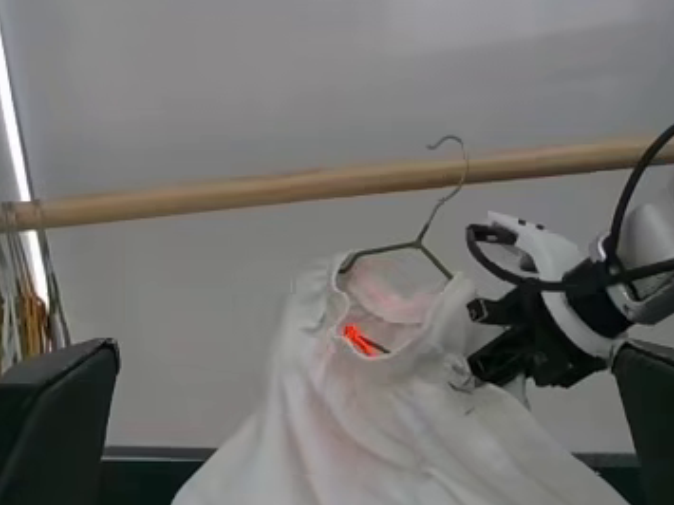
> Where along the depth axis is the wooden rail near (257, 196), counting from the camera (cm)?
I'd say 64.6cm.
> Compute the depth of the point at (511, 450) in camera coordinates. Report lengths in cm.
Maybe 54.7cm.
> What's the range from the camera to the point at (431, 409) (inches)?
About 22.2in from the camera.
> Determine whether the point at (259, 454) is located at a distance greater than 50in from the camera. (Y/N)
N
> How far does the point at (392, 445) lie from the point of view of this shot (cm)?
It's roughly 57.9cm from the lens.
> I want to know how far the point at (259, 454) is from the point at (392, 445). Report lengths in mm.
I'd say 112mm.
